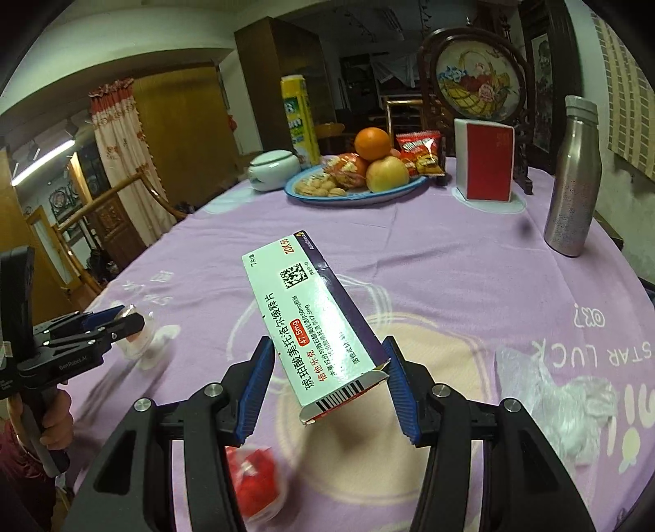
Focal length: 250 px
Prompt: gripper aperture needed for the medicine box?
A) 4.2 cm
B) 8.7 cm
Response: A)

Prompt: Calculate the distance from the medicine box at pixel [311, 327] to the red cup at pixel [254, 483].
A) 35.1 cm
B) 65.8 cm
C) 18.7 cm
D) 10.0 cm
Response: D)

